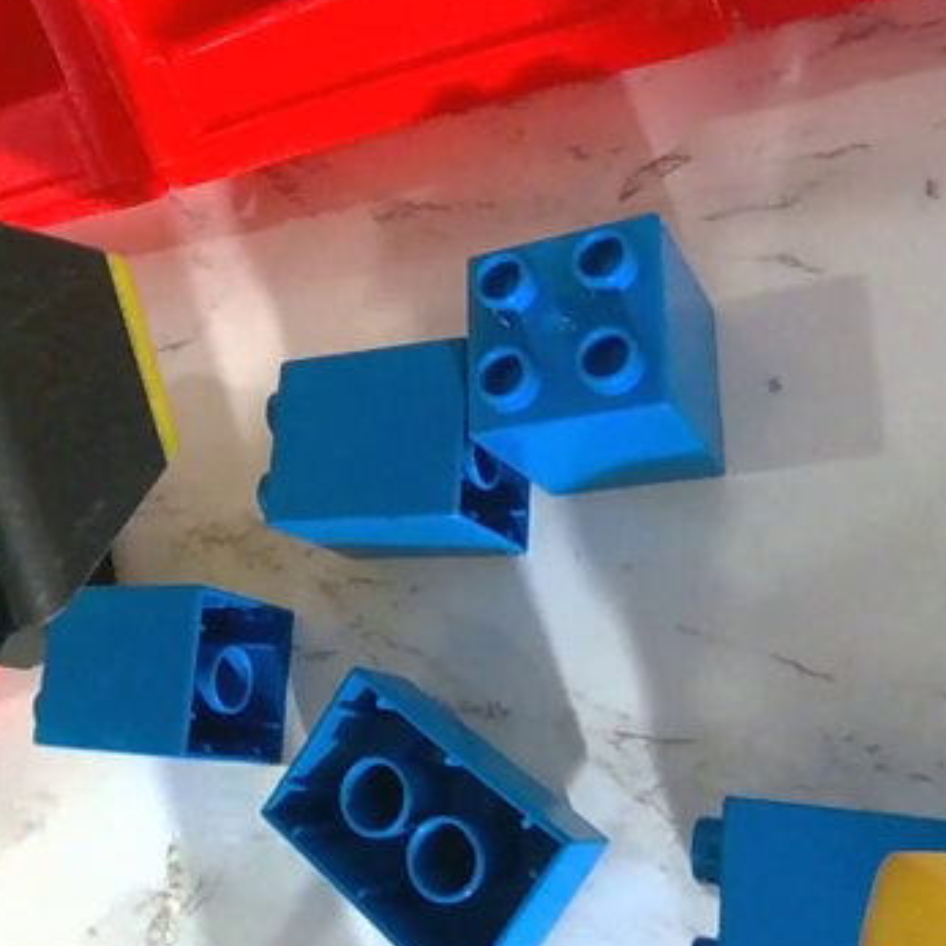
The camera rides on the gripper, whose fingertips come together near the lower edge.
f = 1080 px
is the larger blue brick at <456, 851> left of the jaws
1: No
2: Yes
1
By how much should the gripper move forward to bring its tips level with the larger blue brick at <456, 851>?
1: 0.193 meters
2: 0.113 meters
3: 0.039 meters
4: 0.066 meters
4
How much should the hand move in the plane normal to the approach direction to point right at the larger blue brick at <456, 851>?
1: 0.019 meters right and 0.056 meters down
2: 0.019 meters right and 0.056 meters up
1
